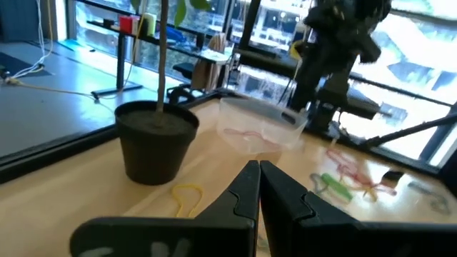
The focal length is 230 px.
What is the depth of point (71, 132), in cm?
195.0
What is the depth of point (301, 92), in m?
1.072
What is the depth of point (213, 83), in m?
2.993
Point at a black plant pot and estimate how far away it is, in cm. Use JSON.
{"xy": [154, 150], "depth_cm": 30.6}
